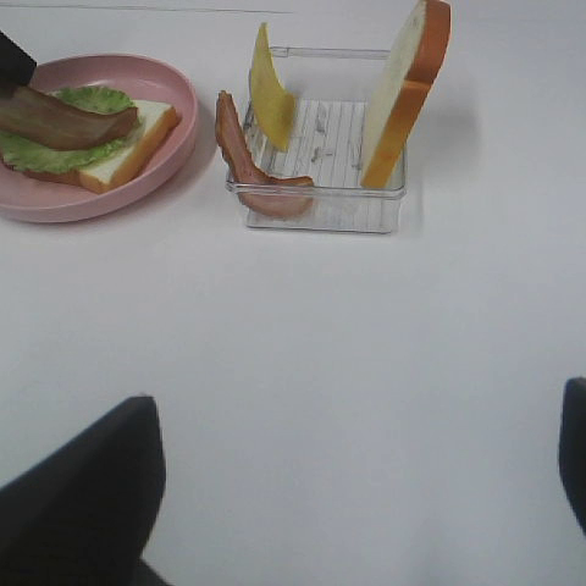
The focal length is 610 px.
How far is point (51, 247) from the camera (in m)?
0.47
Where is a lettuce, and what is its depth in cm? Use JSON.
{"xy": [22, 153], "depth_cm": 50.1}
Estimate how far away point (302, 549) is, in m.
0.33
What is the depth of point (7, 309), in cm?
43.3
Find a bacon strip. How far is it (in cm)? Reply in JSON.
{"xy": [22, 110], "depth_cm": 48.4}
